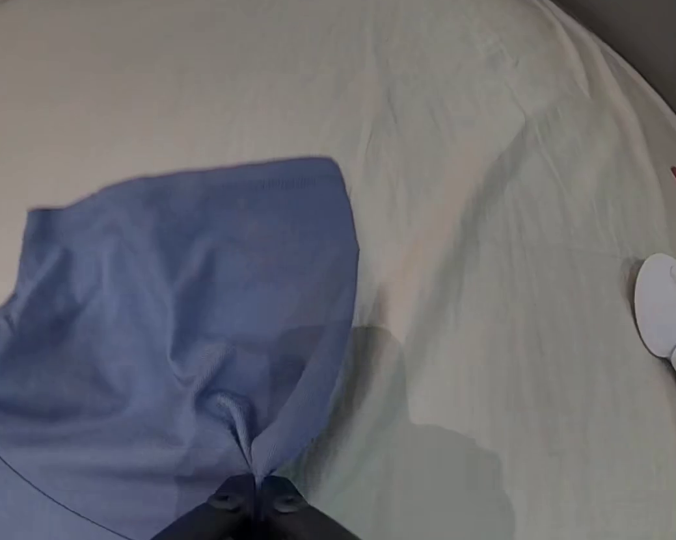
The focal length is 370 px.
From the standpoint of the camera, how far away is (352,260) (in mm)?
181

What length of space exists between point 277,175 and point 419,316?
0.109 metres

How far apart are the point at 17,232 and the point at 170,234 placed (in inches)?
4.26

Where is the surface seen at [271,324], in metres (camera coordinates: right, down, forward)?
(-0.029, 0.024, 0.160)

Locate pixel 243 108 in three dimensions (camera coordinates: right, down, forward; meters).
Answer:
(-0.060, -0.112, 0.234)

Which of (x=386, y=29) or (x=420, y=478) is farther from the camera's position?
(x=386, y=29)

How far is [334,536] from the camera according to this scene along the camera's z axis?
6.7cm

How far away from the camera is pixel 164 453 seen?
12.6 centimetres

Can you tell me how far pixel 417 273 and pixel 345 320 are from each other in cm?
4.5

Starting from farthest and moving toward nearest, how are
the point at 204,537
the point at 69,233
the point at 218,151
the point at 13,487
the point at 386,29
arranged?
the point at 386,29 > the point at 218,151 > the point at 69,233 > the point at 13,487 > the point at 204,537

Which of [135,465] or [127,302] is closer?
[135,465]

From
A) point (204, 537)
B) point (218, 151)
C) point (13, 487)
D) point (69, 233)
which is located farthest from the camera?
point (218, 151)

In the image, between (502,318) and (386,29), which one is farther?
(386,29)

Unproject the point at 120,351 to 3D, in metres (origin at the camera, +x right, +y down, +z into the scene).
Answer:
(-0.098, 0.035, 0.144)

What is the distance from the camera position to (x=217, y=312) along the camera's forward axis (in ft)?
0.519

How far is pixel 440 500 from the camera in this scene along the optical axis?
13.1 centimetres

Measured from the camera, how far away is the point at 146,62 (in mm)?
265

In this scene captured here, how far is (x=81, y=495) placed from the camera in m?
0.110

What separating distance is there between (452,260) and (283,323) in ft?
0.307

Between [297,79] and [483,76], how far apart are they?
177mm

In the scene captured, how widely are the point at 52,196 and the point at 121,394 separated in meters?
0.141

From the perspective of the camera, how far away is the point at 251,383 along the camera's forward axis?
0.473 feet

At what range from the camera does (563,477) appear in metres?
0.142
